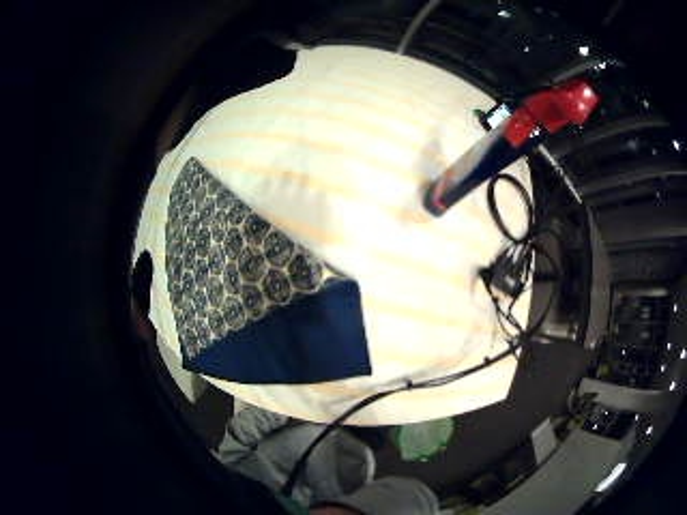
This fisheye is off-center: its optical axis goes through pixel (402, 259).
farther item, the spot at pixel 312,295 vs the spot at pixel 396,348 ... spot at pixel 396,348
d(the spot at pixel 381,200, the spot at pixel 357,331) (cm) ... 17.3
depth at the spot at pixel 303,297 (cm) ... 16.8
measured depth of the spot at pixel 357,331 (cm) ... 19.0
